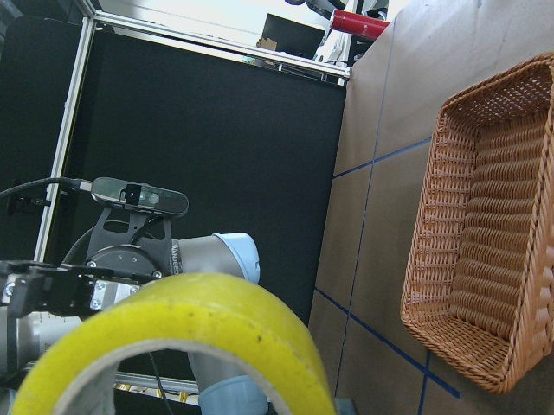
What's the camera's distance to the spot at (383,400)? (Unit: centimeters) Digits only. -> 75.1
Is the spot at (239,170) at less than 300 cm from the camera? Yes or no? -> yes
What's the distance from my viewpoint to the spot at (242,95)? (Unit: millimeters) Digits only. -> 1417
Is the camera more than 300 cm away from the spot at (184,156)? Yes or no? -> no
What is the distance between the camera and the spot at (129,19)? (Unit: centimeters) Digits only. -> 133.7
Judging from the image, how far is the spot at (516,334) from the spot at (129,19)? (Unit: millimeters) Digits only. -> 1415
